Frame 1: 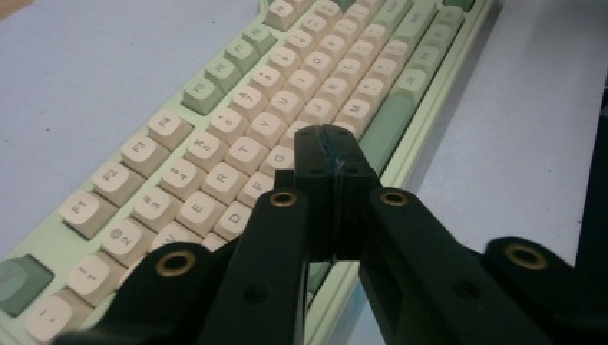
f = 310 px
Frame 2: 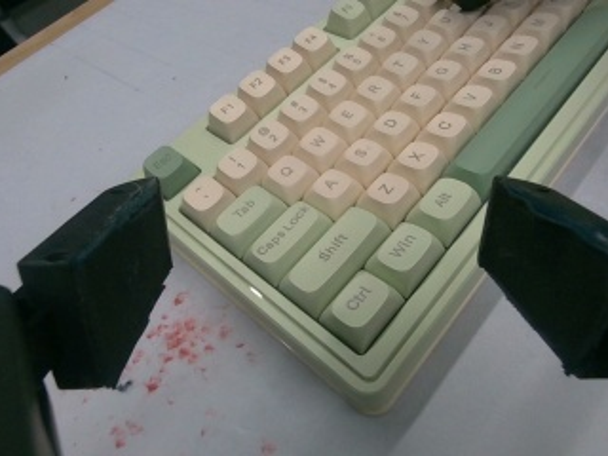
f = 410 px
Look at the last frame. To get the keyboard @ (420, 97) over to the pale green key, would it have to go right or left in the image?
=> Left.
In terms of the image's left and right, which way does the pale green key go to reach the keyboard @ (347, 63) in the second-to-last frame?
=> Right.
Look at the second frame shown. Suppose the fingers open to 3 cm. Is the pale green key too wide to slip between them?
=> No.
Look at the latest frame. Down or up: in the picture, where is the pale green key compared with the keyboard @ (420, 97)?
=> Down.
